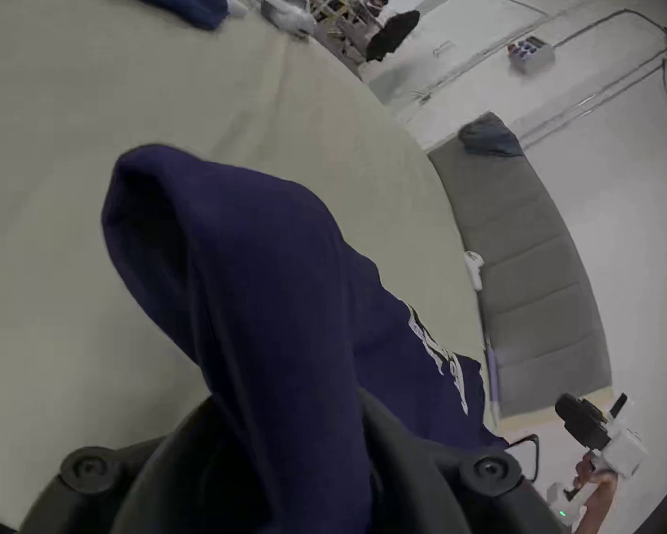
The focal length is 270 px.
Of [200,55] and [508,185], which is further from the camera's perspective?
[508,185]

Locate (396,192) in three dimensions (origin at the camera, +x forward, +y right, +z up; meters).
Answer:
(0.521, 0.129, 0.149)

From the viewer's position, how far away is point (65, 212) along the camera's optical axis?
98 mm

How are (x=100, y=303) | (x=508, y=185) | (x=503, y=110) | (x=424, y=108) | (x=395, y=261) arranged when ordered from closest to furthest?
(x=100, y=303) → (x=395, y=261) → (x=508, y=185) → (x=503, y=110) → (x=424, y=108)

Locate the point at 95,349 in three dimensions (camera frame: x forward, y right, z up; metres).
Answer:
(0.096, -0.121, -0.046)

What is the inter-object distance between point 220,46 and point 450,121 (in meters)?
2.232

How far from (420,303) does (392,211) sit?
16.5 centimetres

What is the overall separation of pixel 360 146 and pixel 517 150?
79.2 cm

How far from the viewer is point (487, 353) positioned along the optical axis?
0.675m

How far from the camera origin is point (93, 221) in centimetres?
11.2

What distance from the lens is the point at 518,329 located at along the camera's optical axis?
0.689 metres

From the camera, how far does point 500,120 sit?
91.2cm

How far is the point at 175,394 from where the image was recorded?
12.3cm

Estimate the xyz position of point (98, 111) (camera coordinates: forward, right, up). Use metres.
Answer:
(0.123, -0.174, 0.118)

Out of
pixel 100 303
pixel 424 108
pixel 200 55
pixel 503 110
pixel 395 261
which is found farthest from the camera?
pixel 424 108

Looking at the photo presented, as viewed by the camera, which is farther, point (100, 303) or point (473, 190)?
point (473, 190)

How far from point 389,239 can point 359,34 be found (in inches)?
121.00

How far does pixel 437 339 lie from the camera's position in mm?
421

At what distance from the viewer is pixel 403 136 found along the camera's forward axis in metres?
0.884

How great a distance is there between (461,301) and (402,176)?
336 mm

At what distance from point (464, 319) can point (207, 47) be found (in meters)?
0.721

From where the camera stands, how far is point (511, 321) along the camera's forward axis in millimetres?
713

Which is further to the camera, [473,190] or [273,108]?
[473,190]
